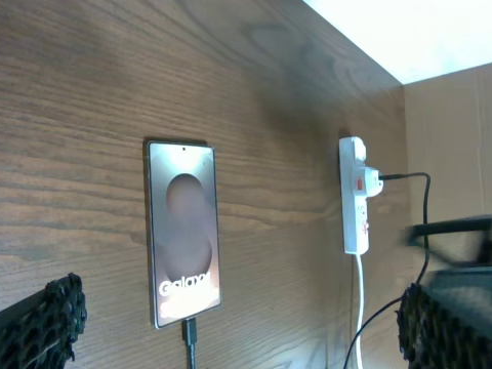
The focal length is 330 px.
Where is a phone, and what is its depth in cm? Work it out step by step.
Position in the image: (180, 163)
Opposite edges: (179, 142), (186, 316)
Size in pixels = √((186 − 179)² + (316 − 142)²) = 174 px
Real size ≈ 16.0 cm
Distance = focal length × real size ÷ size in pixels = 330 × 16.0 ÷ 174 = 30.3 cm
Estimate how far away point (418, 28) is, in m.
0.64
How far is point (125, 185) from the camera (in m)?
0.28
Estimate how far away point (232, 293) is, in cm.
36.5
